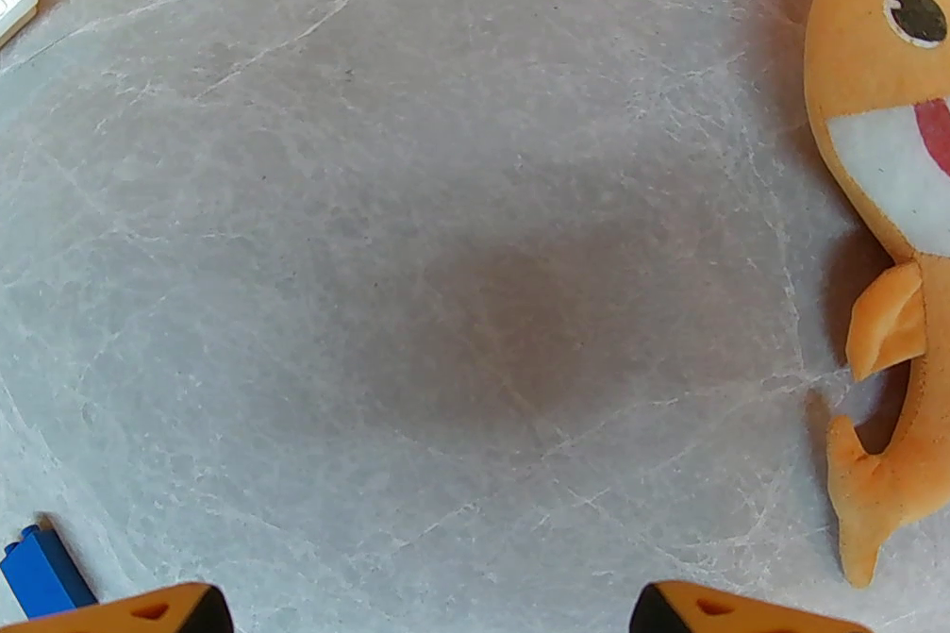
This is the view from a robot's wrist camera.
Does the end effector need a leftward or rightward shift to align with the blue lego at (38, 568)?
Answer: left
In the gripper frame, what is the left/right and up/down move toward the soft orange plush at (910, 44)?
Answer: right 15.2 cm and up 8.9 cm
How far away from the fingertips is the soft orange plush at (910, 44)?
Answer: 20.2 cm
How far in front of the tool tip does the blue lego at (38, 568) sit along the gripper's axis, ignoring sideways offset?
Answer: 6.9 cm
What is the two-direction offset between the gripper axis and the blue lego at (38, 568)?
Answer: left 15.6 cm and down 11.0 cm
